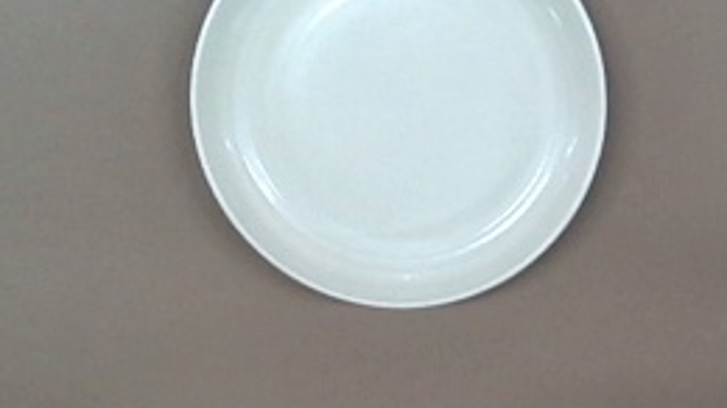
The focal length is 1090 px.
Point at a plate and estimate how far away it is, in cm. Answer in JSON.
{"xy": [398, 82], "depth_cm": 53.4}
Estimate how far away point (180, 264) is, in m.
0.560
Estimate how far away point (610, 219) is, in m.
0.557
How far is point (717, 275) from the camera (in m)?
0.565
